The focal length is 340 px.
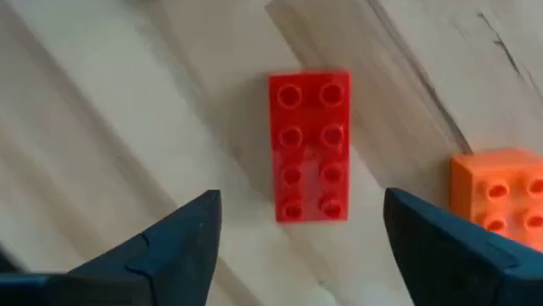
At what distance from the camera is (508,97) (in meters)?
0.146

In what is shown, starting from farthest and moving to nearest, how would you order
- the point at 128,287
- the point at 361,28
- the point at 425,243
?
the point at 361,28 → the point at 425,243 → the point at 128,287

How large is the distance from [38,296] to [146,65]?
0.417 ft

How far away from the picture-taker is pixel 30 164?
165mm

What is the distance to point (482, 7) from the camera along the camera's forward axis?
0.444 feet

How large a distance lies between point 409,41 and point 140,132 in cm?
12.6

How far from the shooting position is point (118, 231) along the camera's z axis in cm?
17.5

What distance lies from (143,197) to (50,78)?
68mm

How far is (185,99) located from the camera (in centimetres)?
15.2

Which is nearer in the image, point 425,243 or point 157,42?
point 425,243

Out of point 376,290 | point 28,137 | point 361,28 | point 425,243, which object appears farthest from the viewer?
point 376,290

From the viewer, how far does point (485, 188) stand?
0.138 meters

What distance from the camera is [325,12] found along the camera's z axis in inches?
5.43

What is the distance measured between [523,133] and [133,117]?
17.8 cm

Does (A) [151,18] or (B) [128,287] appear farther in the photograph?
(A) [151,18]

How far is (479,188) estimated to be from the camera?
140mm

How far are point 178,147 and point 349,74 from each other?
84 mm

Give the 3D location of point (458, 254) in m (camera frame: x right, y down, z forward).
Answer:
(0.038, 0.021, 0.069)

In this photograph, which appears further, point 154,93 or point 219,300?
point 219,300

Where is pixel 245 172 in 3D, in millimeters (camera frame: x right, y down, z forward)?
(-12, 9, 162)

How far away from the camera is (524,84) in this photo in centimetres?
14.4

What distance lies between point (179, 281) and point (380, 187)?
115mm

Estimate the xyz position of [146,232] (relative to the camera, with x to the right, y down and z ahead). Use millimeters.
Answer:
(-28, 18, 76)
